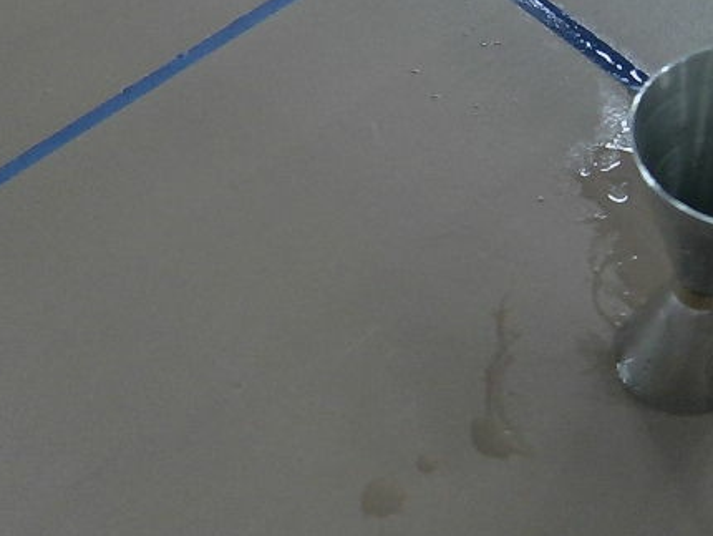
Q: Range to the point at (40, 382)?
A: About 30.1 centimeters
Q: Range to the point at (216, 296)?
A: About 30.1 centimeters
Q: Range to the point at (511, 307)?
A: About 26.8 centimeters
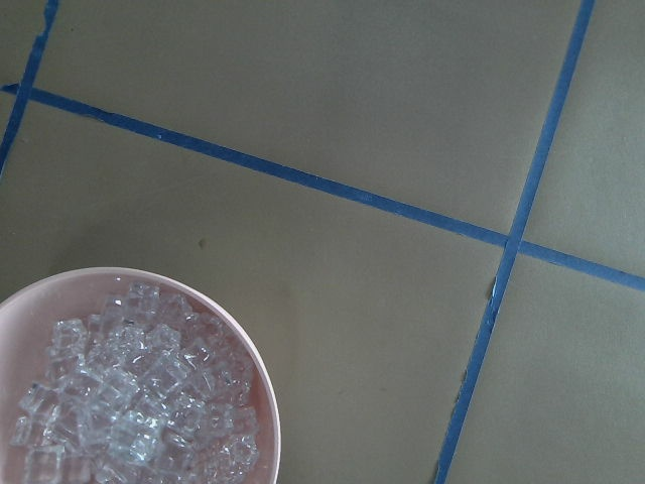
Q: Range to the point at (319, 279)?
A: About 36.7 centimeters
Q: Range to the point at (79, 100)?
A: About 36.8 centimeters
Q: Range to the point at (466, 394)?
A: About 36.6 centimeters
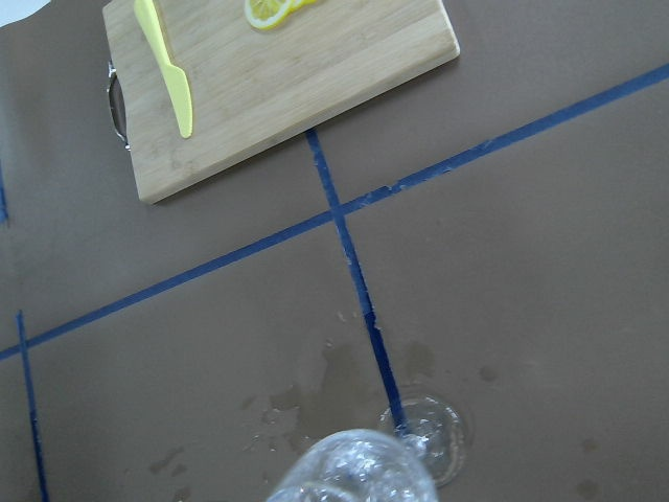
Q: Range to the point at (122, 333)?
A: About 49.4 centimeters
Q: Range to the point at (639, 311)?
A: About 33.0 centimeters
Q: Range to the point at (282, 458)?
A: About 41.4 centimeters
